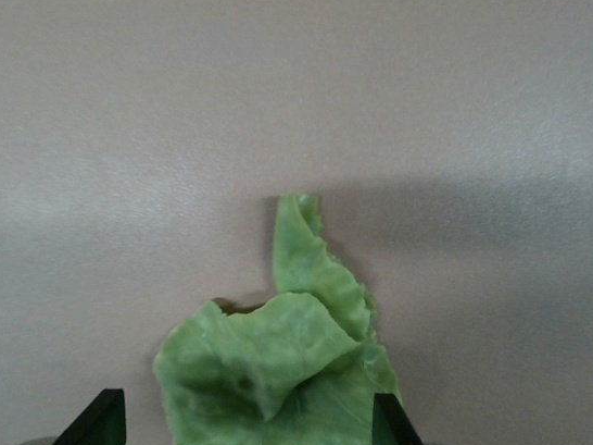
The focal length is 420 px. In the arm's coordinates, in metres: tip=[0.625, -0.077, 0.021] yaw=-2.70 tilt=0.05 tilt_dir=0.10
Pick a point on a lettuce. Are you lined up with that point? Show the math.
Lettuce: at (278, 407)
Going straight down, the gripper lands at: (253, 396)
Error right in the picture ≈ 0.011 m
Error up in the picture ≈ -0.005 m
Picture right, in the arm's axes = (cos(yaw), sin(yaw)) = (cos(-2.70), sin(-2.70)) = (-0.904, -0.427)
Picture up, in the arm's axes = (-sin(yaw), cos(yaw)) = (0.427, -0.904)
Move = error right × picture right + error up × picture up = 0.011 × (-0.904, -0.427) + (-0.005) × (0.427, -0.904) = (-0.012, 0.000) m
Target = tip + move = (0.625, -0.077) + (-0.012, 0.000) = (0.613, -0.077) m
Length of the move = √((-0.012)² + 0.000²) = 0.012 m
Lined up (within 0.02 m)? 0.012 < 0.02, so yes
